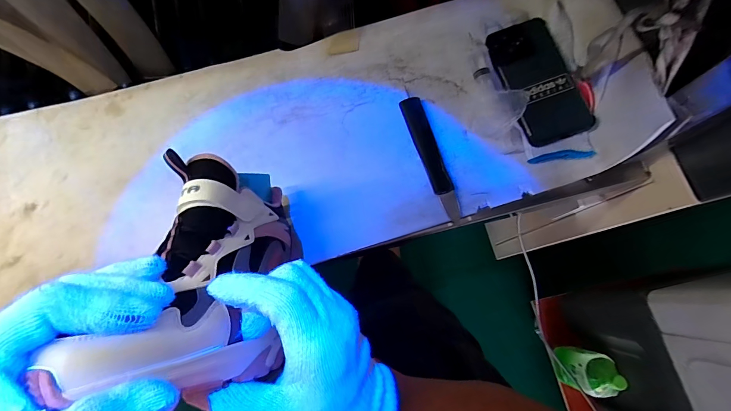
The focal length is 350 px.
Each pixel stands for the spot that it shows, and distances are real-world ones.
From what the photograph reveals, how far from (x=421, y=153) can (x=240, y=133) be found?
236 mm

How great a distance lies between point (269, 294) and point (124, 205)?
0.342 m

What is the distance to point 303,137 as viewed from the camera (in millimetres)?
461

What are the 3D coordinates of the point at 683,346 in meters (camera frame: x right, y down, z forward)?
(0.520, 0.231, 0.577)

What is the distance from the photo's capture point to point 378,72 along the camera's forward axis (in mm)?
473

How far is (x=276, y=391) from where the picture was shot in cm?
23.0

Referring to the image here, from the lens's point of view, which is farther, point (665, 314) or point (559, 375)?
point (559, 375)

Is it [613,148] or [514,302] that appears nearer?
[613,148]

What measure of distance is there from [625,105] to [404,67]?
10.24 inches

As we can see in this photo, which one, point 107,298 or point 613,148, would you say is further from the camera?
point 613,148

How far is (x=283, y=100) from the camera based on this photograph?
1.540 ft

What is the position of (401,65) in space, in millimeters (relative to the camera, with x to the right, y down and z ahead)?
(49, -189, 474)

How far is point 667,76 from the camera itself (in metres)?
0.335

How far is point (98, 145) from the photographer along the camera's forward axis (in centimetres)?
46.3

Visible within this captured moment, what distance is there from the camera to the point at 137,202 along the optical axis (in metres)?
0.450

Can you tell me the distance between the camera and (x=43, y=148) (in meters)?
0.466

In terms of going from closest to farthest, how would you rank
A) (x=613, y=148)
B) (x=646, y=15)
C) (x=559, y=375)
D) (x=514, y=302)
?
(x=646, y=15) → (x=613, y=148) → (x=559, y=375) → (x=514, y=302)

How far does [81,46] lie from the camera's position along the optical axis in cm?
42.2

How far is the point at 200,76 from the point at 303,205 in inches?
9.19

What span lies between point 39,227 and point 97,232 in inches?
3.01

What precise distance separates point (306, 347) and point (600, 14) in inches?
19.55

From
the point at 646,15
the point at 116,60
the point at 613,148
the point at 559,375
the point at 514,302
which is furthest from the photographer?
the point at 514,302

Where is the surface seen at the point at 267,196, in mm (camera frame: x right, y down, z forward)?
(-106, -10, 382)
